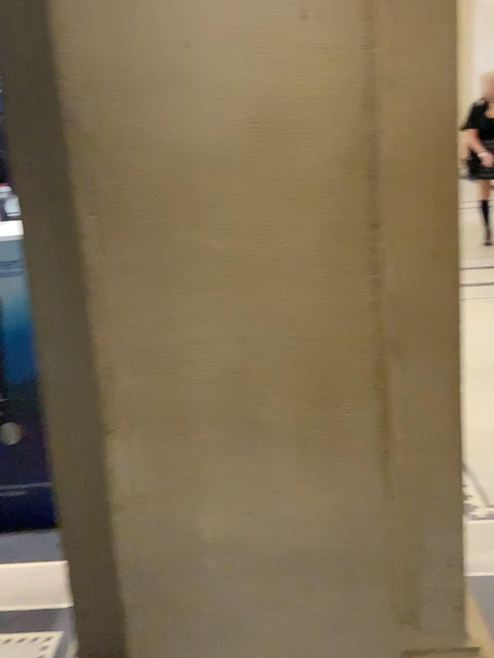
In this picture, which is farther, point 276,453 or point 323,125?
point 276,453

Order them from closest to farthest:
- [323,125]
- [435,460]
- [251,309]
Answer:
1. [323,125]
2. [251,309]
3. [435,460]

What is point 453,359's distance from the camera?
5.39ft

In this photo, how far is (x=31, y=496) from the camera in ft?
9.59

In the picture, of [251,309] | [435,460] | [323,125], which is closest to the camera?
[323,125]

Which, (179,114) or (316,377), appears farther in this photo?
(316,377)

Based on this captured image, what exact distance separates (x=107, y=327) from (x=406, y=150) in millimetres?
678

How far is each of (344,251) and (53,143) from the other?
2.08 feet

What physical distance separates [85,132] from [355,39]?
484 mm

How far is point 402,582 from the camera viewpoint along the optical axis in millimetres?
1783

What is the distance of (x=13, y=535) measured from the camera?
2.90 m

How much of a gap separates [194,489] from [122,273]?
1.43ft

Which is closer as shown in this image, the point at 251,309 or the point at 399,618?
the point at 251,309

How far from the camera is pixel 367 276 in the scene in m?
1.37

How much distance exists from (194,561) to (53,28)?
3.34 feet

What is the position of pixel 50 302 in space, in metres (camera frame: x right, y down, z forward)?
(-0.42, -0.06, 1.64)

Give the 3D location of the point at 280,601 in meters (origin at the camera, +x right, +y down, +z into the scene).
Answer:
(0.07, 0.54, 1.56)

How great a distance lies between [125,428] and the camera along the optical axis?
1.45 meters

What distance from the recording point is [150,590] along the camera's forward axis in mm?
1551

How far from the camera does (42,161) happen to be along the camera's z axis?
1547 mm

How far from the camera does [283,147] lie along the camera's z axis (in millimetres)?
1305

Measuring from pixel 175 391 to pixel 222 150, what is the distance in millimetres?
450

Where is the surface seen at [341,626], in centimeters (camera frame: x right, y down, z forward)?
(19, 59, 157)
